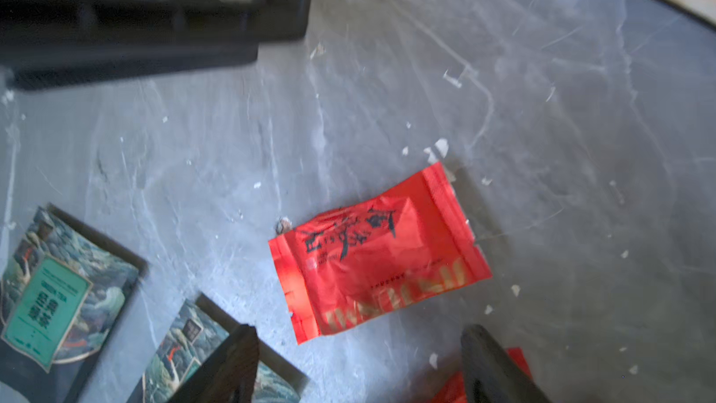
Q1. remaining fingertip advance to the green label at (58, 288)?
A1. 6.3 cm.

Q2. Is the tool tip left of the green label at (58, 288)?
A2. No.

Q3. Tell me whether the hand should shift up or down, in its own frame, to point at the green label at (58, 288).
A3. Down.

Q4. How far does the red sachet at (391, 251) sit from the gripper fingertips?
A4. 5.7 cm.

